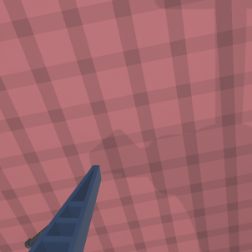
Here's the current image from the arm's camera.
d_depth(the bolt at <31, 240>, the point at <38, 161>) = 3.2 centimeters
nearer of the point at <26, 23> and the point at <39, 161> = The point at <26, 23>
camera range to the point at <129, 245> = 24.2 centimeters
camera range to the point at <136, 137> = 19.0 centimeters
